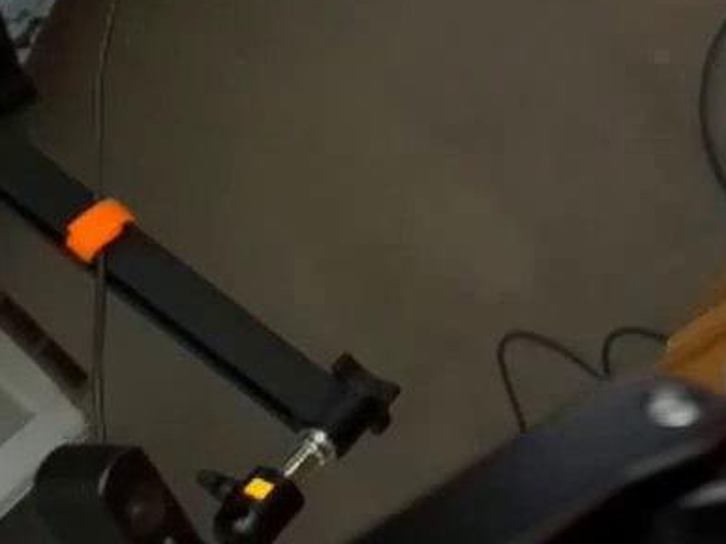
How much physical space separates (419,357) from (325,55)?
599 millimetres

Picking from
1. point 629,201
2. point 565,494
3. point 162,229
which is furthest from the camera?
point 162,229

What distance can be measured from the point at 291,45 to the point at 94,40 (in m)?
0.44

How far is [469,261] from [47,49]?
843 mm

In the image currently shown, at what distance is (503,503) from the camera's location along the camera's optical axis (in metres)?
0.11

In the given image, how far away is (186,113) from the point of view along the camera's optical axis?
2.33m

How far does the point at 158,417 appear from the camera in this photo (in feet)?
10.24

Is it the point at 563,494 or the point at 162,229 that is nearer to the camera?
the point at 563,494

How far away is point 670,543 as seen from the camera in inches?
4.64

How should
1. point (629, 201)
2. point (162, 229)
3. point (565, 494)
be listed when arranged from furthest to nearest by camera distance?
point (162, 229) > point (629, 201) > point (565, 494)

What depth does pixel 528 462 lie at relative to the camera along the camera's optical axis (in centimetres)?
11.4

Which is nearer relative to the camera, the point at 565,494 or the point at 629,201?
the point at 565,494

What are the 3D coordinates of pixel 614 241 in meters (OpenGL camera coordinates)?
(0.352, 0.042, -1.911)

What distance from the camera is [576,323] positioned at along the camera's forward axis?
2.08m

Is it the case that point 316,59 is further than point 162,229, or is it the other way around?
point 162,229

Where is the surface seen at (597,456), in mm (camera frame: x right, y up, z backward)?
(19, -15, -113)

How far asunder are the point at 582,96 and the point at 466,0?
19.8 centimetres

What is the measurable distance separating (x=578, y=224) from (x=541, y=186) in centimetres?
7.6

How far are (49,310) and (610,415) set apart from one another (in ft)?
10.24

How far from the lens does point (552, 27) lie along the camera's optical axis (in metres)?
1.73

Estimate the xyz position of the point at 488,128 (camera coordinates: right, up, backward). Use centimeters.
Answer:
(17.5, 20.0, -192.0)

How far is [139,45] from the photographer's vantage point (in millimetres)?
2296

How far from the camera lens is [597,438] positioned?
0.12 m
